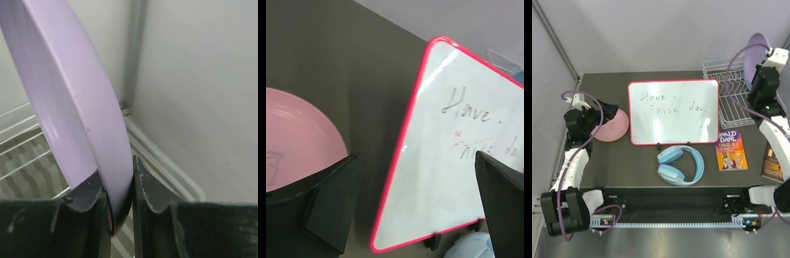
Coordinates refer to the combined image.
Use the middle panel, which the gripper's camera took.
[request] Is the pink plate at x=285, y=134 still farther away than 2 inches along the line the tool tip is pointing? Yes or no?
[reply] yes
[request] how much do we shift the wrist sideways to center the fingers on the pink plate at x=285, y=134
(Unit: inches)
[reply] left 6.8 inches
